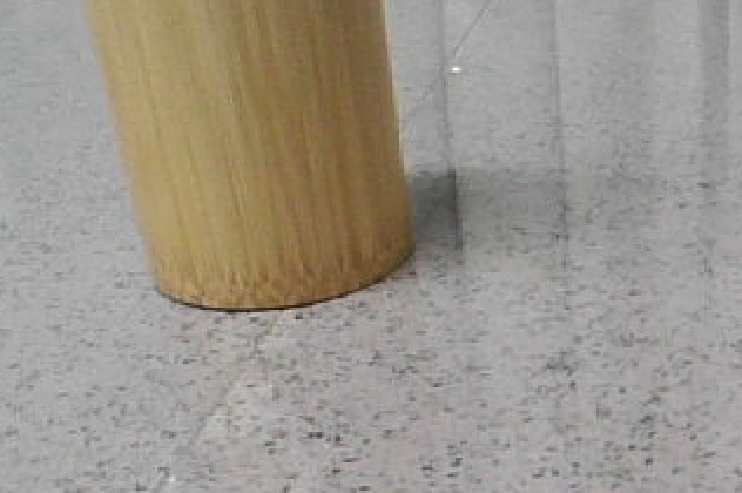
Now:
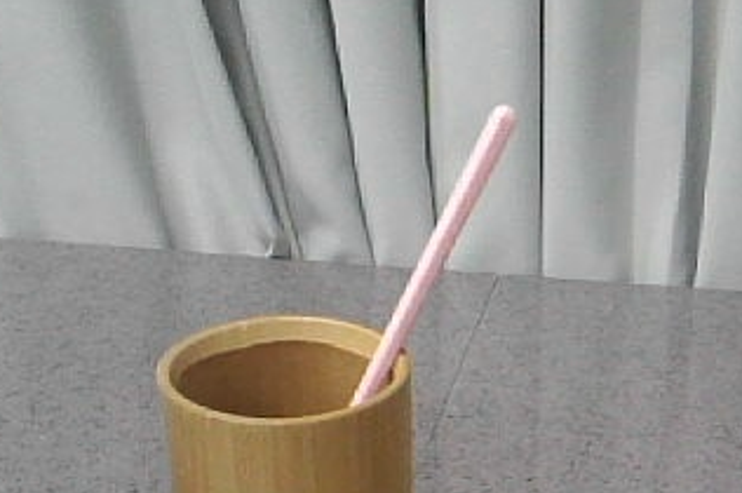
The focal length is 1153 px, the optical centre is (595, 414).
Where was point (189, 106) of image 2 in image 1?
out of view
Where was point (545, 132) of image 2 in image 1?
out of view
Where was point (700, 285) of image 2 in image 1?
out of view
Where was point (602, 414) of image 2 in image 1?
[628, 61]
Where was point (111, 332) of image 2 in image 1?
[70, 45]
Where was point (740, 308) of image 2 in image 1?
out of view
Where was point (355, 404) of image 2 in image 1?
out of view
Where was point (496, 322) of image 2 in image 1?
[503, 10]
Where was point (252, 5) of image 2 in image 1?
out of view
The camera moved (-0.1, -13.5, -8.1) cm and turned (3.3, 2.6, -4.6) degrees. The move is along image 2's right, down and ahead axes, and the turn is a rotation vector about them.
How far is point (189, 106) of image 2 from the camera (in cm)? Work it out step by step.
In image 1: out of view, so can't triangulate
Depth ≈ 78.8 cm
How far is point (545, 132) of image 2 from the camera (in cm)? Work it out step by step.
In image 1: out of view, so can't triangulate
Depth ≈ 76.8 cm
